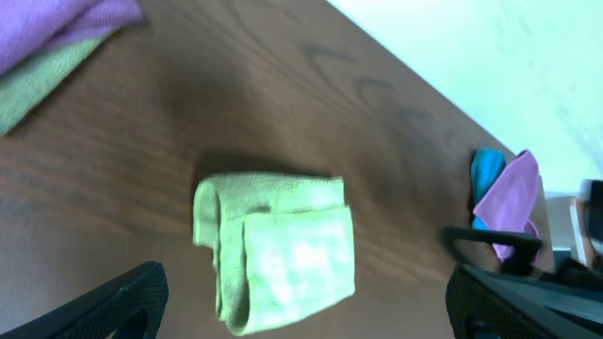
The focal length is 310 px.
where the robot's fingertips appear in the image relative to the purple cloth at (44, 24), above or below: below
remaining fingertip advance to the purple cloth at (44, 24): 11.6 cm
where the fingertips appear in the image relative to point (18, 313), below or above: above
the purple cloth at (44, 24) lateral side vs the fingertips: left
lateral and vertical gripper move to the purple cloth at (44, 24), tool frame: left: 14.3 cm / up: 7.1 cm
